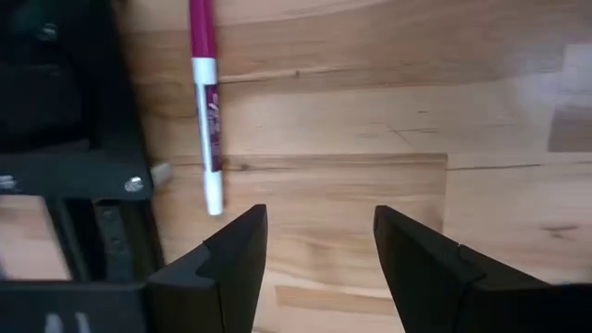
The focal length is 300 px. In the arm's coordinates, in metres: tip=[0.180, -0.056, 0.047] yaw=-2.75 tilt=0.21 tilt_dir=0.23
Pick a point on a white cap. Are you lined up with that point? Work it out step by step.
White cap: at (214, 195)
Going straight down, the gripper lands at: (339, 173)
Gap right in the picture ≈ -0.074 m
Gap up in the picture ≈ -0.018 m
Picture right, in the arm's axes = (cos(yaw), sin(yaw)) = (cos(-2.75), sin(-2.75)) = (-0.924, -0.382)
Picture up, in the arm's axes = (-sin(yaw), cos(yaw)) = (0.382, -0.924)
Move = gap right × picture right + gap up × picture up = -0.074 × (-0.924, -0.382) + (-0.018) × (0.382, -0.924) = (0.062, 0.045) m
New position = tip + move = (0.180, -0.056) + (0.062, 0.045) = (0.242, -0.011) m
Length of the move = √(0.062² + 0.045²) = 0.077 m
Lined up (within 0.02 m)? 0.077 ≥ 0.02, so no
